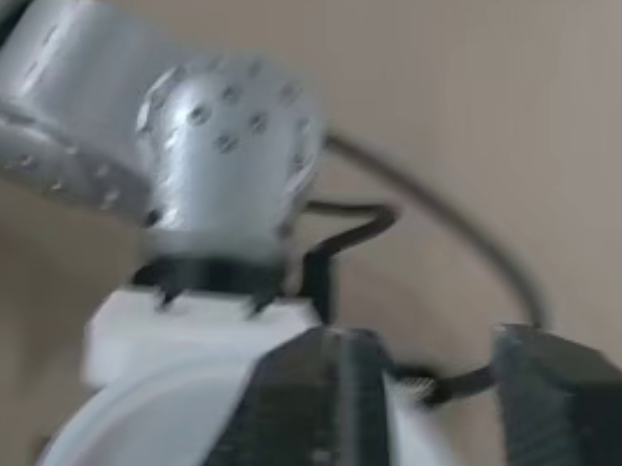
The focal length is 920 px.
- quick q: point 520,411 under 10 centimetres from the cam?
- yes
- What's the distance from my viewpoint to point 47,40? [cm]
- around 27.3 centimetres
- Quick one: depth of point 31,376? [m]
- around 0.304 metres
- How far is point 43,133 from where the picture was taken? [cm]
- around 26.6 centimetres
